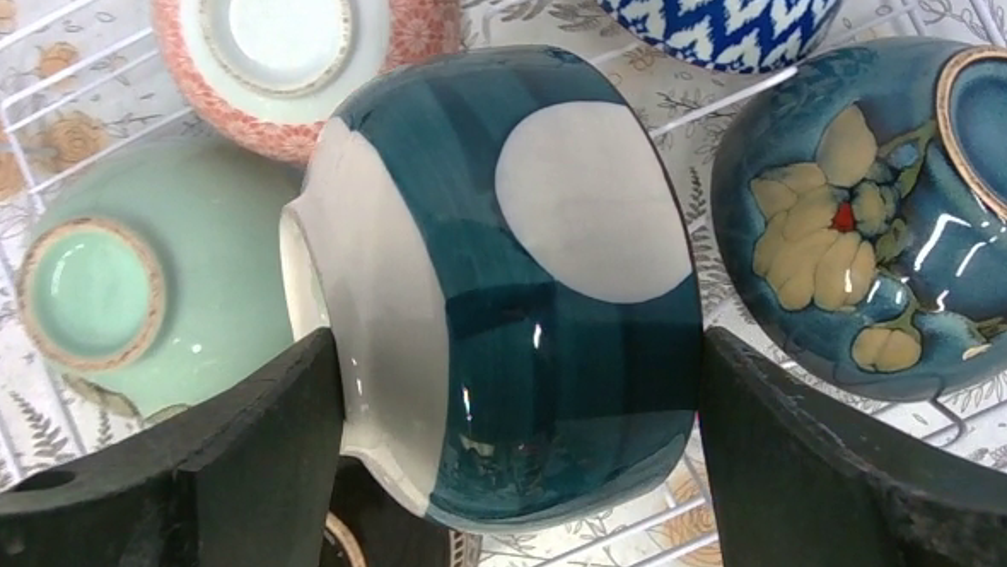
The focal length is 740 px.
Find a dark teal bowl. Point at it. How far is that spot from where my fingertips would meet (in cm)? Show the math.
Where the fingertips would meet: pixel (521, 345), depth ≈ 14.9 cm
Dark teal bowl: pixel (913, 187), depth ≈ 19.6 cm
Ahead = object depth - fingertip depth = 19.6 - 14.9 = 4.7 cm
Right of the fingertips ≈ 10.5 cm
Down from the fingertips ≈ -3.6 cm
Straight-line distance = √(ahead² + right² + down²) = √(4.7² + 10.5² + (-3.6)²) = 12.1 cm
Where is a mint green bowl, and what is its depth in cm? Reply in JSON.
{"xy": [149, 275], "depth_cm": 24.1}
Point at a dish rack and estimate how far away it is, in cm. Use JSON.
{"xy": [118, 65], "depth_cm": 33.7}
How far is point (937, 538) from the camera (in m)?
0.061
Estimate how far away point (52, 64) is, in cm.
34.0
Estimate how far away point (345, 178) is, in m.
0.141
